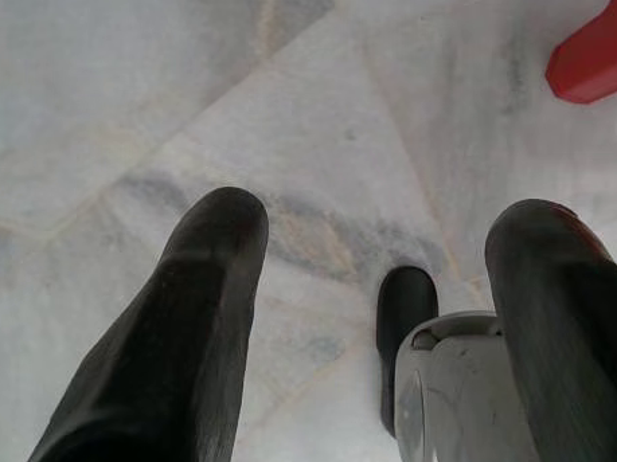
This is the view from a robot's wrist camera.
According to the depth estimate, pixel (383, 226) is 65 centimeters from the camera.
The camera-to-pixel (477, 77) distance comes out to 65 centimeters.
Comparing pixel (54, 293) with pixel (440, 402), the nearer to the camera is pixel (440, 402).
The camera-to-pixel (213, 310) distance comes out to 7 centimeters.
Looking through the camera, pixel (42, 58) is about 66 centimeters away.
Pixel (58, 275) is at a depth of 66 centimeters.
